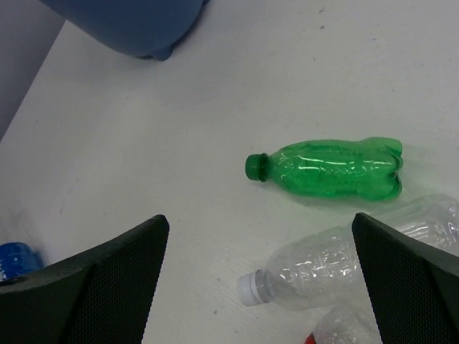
If the wrist camera were rolled a half turn about its viewing axis before the shot, which side of the green bottle at (322, 168) would the white cap at (246, 283) appear on, right or left?
A: left B: right
Answer: B
Assuming grippers parked at each side edge of the image and the closer one picks things up, will the right gripper pick up the green bottle at (322, 168)?
A: yes B: no
Answer: A
If the picture were mirrored top-to-bottom, would the white cap at (246, 283) then sit nearer the top edge than the green bottle at (322, 168)?
A: yes B: no
Answer: A
